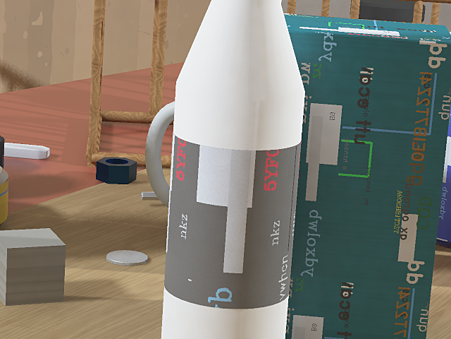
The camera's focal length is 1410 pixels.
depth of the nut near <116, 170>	100.9 cm
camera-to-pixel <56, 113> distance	123.9 cm
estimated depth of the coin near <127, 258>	83.8 cm
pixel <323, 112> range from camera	68.5 cm
